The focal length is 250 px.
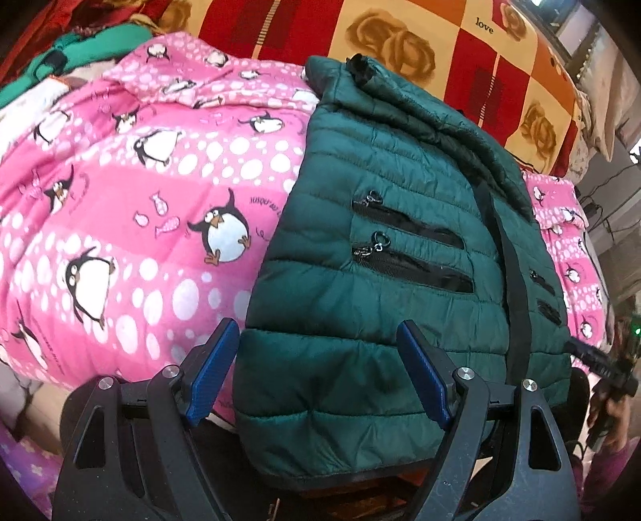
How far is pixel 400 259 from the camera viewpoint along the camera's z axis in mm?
163

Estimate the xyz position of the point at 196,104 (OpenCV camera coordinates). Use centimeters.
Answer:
(-15.1, -19.8, 23.6)

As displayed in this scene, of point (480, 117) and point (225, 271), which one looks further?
point (480, 117)

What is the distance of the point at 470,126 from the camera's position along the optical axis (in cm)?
25.1

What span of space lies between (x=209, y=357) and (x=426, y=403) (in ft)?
0.27

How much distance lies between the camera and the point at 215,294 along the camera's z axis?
0.466ft

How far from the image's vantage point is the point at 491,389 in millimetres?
63

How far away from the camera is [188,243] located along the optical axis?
15.2 cm

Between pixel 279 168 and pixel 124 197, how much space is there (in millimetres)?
133

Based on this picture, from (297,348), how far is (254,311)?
1.12 inches

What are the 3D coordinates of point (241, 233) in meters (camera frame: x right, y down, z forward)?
(-0.051, -0.020, 0.160)

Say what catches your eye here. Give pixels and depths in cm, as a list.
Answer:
- pink penguin blanket (132, 225): 14.4 cm
- dark green quilted puffer jacket (384, 257): 16.0 cm

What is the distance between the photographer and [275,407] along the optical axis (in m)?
0.11

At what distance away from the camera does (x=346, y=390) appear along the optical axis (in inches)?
4.62

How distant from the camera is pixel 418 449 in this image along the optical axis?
0.383 feet

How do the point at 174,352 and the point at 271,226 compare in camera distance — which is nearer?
the point at 174,352

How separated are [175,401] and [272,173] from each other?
17.1 cm

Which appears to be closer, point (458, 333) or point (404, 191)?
point (458, 333)
